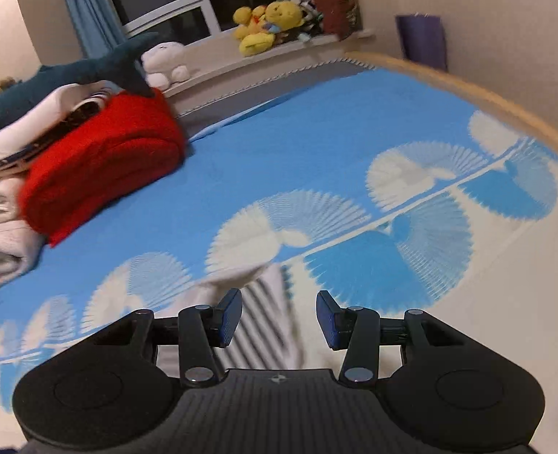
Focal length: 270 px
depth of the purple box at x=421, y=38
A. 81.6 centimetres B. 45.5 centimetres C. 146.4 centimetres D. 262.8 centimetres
A
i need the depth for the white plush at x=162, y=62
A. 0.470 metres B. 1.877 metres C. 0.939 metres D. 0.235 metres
C
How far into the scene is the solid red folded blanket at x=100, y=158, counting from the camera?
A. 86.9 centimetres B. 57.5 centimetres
B
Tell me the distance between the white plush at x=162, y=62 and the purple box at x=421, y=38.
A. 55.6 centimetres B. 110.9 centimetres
B
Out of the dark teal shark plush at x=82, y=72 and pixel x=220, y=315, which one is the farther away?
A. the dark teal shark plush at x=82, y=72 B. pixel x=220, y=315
A
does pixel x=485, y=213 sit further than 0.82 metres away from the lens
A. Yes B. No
B
